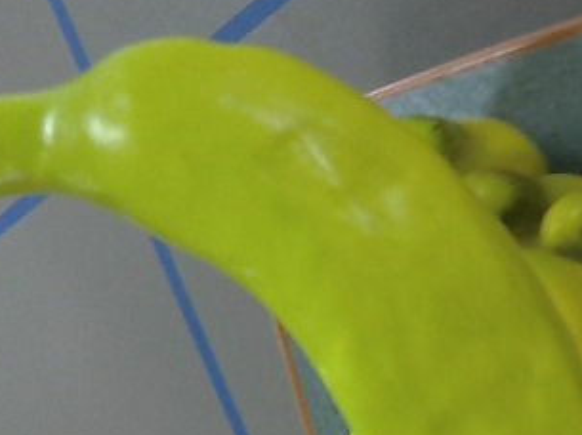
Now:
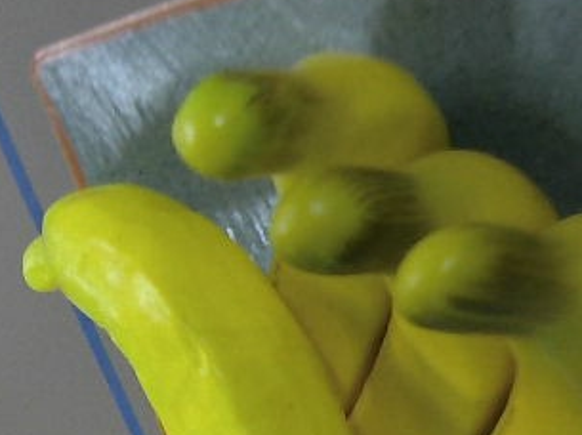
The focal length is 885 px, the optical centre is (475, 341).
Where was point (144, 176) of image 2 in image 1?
hidden
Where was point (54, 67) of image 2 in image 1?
hidden
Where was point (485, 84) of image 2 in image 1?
[573, 145]
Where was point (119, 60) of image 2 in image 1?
hidden
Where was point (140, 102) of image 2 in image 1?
hidden
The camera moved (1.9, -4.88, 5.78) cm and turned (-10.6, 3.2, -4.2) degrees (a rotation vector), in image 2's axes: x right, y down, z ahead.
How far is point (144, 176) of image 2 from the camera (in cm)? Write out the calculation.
Match in image 1: hidden, so can't triangulate
Estimated depth ≈ 25.2 cm
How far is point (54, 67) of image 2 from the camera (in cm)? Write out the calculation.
Match in image 1: hidden, so can't triangulate
Estimated depth ≈ 23.9 cm
